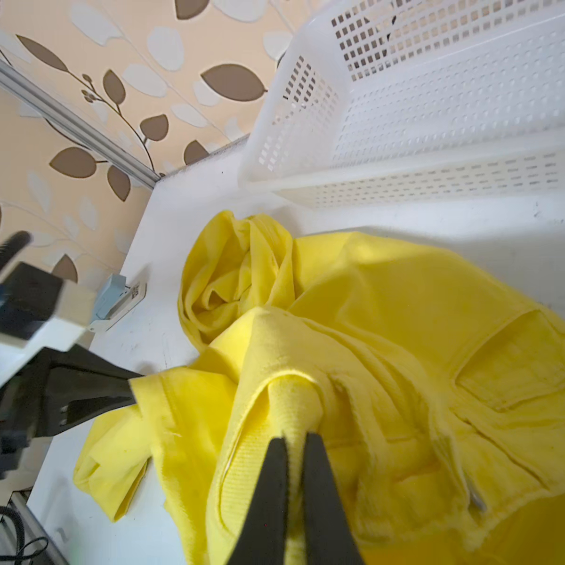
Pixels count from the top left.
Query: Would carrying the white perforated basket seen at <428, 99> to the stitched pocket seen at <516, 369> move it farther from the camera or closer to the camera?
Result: Closer
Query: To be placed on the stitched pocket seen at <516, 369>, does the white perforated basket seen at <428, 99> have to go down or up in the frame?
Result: Down
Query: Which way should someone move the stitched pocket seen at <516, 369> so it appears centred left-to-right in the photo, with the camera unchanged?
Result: Left
